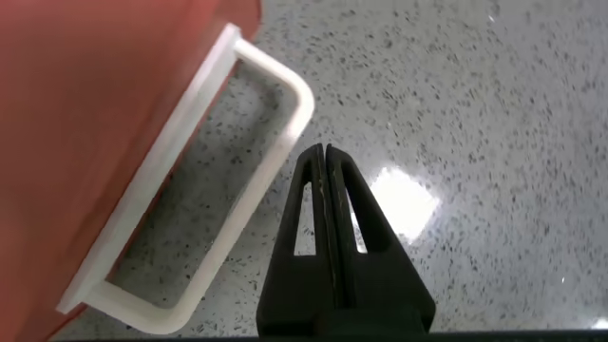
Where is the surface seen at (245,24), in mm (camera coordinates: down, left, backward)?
(-75, 27, -157)

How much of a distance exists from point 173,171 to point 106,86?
8.4cm

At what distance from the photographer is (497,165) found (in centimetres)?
21.0

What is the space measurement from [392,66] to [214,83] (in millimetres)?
118

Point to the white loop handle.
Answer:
(249, 180)

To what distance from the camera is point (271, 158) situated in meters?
0.15

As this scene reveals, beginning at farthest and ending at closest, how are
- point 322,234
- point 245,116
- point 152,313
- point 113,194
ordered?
point 245,116 → point 152,313 → point 113,194 → point 322,234

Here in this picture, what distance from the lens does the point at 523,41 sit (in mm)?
208

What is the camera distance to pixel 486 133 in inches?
8.21

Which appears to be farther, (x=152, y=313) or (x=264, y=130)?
(x=264, y=130)

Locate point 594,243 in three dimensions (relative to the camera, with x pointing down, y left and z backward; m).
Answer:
(0.053, -0.214, -0.220)

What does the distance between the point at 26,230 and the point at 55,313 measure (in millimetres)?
49

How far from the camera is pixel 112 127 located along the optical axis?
4.42 inches

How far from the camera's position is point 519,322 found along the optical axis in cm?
21.7

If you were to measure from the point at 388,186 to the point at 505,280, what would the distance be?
110 mm

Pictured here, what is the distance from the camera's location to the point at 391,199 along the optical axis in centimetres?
20.4

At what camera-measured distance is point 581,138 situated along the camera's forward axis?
216 millimetres

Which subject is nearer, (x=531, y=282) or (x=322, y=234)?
(x=322, y=234)
